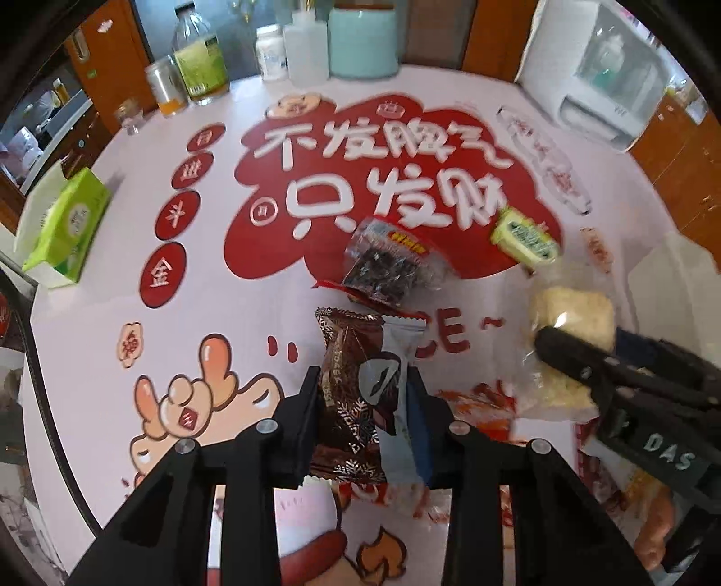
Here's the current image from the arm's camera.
foreground pick, pixel (287, 444) vs the brown chocolate wrapper at pixel (347, 397): pixel (287, 444)
distance pixel (225, 255) to the dark-fruit packet at pixel (388, 266): 13 cm
sensor-to-dark-fruit packet at pixel (388, 266) distance: 18 cm
Euclidean distance pixel (436, 466) to the brown chocolate wrapper at pixel (347, 397): 5 cm
pixel (436, 466) depth value: 6 cm
lens-to-pixel (476, 222) distance: 22 cm
